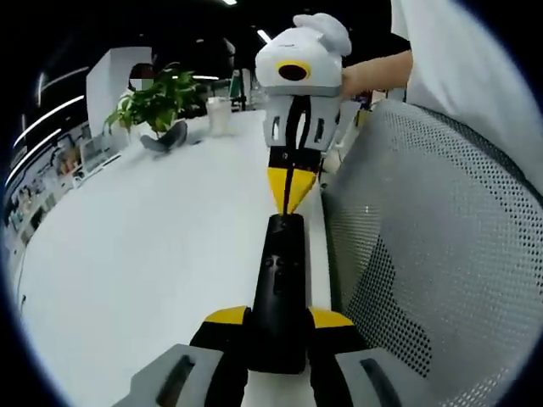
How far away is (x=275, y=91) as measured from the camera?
0.15 m

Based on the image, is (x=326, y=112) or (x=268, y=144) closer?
(x=326, y=112)

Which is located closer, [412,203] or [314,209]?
[412,203]

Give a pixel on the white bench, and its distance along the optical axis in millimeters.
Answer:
(144, 246), 175 millimeters

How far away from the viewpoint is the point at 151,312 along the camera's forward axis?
0.12m

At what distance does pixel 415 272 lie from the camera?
0.11m

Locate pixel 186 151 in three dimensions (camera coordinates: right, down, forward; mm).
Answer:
(-284, -205, 455)

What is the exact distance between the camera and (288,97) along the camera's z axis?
6.22 inches

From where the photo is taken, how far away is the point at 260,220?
0.698 ft

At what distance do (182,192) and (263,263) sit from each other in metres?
0.21

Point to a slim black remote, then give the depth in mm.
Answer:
(280, 288), 121 mm

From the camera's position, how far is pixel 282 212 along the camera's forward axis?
190 millimetres

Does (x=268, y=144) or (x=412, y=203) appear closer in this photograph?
(x=412, y=203)

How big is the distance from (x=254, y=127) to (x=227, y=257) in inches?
25.54

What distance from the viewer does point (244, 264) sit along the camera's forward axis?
0.16m

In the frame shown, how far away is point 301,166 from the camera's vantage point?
173 mm

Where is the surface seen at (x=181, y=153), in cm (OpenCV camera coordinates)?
(-29.9, -20.0, 45.0)

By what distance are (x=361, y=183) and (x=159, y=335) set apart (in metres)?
0.26

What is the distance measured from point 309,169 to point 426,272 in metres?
0.14
